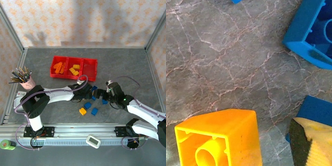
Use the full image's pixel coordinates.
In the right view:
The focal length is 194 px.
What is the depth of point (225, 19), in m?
0.109
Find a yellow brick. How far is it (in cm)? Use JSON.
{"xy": [217, 142], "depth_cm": 8.7}
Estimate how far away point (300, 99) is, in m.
0.123
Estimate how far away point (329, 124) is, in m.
0.099
